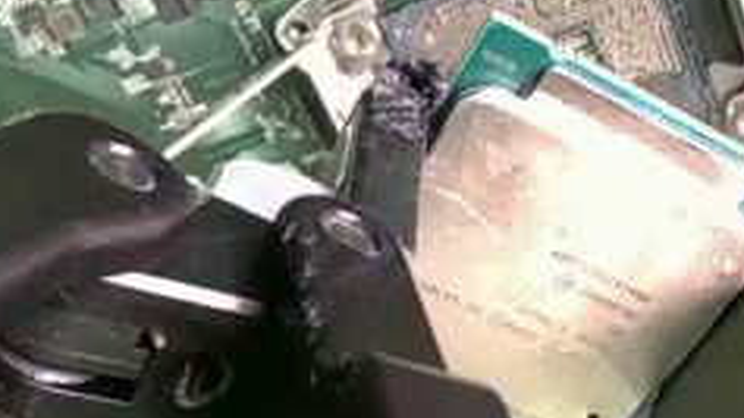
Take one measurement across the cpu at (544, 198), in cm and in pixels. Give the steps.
Actual size ≈ 4.3 cm
Opposite edges: (440, 106), (701, 338)
Apparent size = √((701 - 440)² + (338 - 106)²) = 349 px
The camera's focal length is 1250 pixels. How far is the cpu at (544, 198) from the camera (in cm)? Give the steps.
Depth = focal length × actual size / apparent size = 1250 × 4.3 / 349 = 15.4 cm
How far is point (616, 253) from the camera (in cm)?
15.0
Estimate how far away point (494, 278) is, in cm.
15.4
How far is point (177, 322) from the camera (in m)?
0.109
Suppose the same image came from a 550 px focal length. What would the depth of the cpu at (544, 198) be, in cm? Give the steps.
Depth = focal length × actual size / apparent size = 550 × 4.3 / 349 = 6.8 cm
